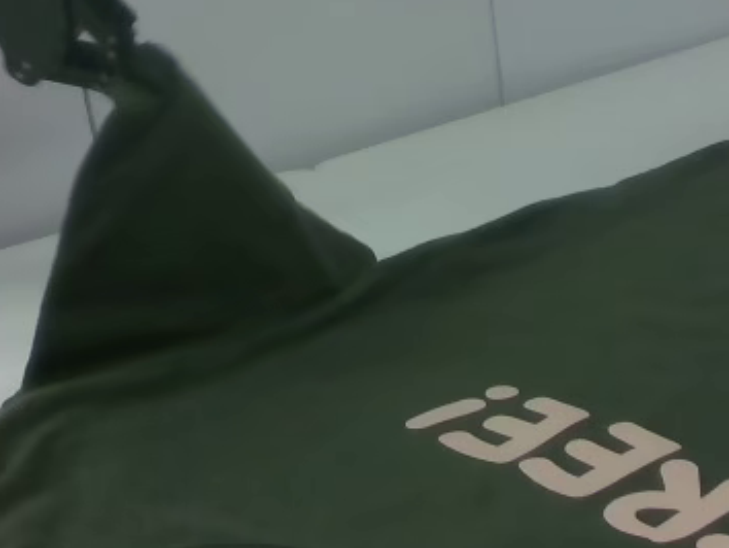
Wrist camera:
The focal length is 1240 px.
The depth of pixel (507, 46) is 1.132 m.
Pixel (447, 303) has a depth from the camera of 0.616 m.
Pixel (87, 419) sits 0.539 m from the camera.
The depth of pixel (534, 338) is 0.564 m.
